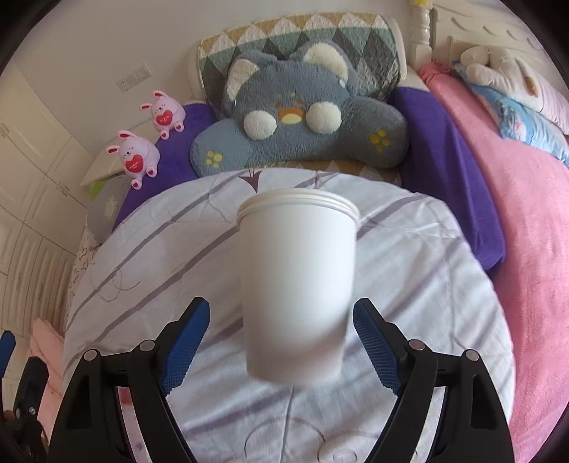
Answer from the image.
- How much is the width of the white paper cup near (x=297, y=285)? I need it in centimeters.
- 6.0 cm
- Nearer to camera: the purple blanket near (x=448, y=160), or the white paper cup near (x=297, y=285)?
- the white paper cup
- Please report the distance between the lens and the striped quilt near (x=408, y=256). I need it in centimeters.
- 13.9 cm
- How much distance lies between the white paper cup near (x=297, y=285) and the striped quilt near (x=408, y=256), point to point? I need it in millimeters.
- 95 mm
